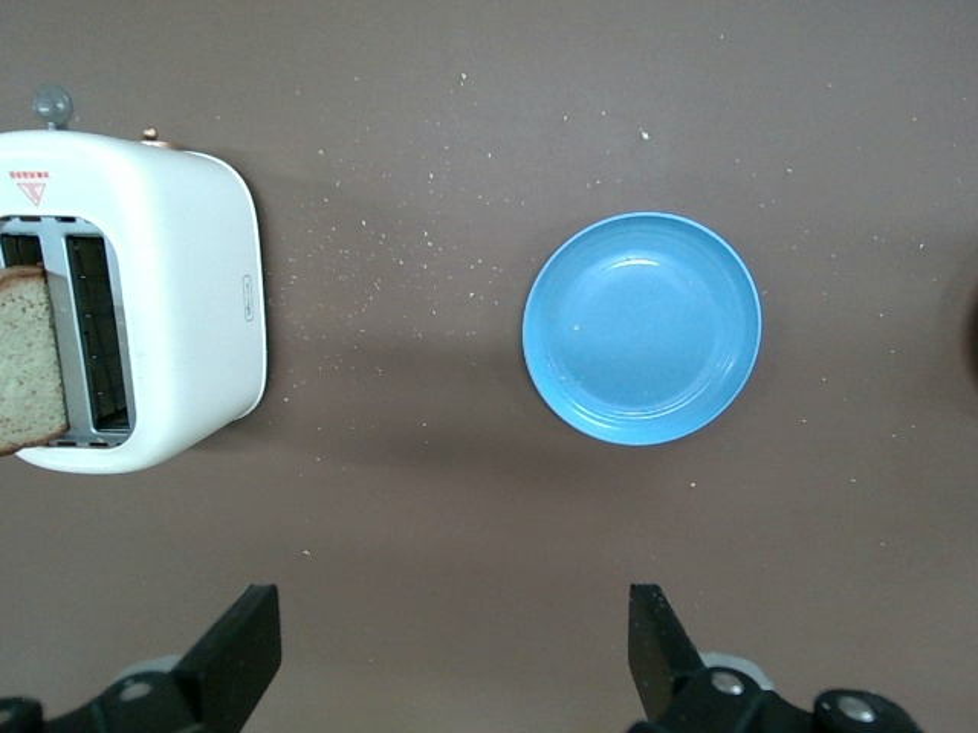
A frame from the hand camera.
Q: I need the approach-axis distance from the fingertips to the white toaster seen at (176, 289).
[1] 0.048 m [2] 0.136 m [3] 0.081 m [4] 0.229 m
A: 4
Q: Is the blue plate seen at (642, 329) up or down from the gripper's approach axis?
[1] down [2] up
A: 2
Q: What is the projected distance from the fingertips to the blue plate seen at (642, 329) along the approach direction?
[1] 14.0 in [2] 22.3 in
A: 1
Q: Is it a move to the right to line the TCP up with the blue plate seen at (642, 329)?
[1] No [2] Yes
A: 2
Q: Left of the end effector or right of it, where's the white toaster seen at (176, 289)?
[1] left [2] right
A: 1
